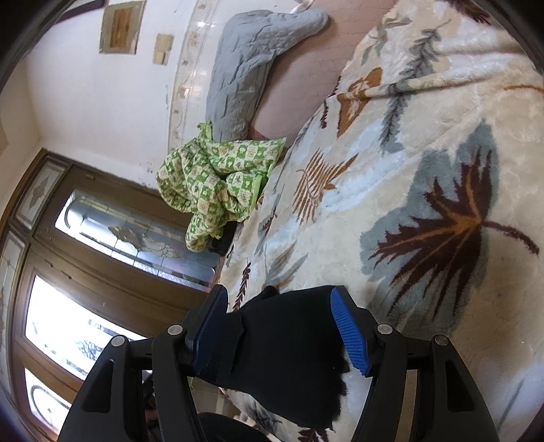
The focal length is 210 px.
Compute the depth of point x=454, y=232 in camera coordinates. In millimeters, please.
92 millimeters
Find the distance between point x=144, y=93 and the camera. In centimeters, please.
76.7 centimeters
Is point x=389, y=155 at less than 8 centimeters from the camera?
no
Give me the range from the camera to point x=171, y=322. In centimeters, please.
112.0 centimeters
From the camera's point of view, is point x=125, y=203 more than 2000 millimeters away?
no
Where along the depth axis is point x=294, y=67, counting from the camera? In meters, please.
0.423 meters
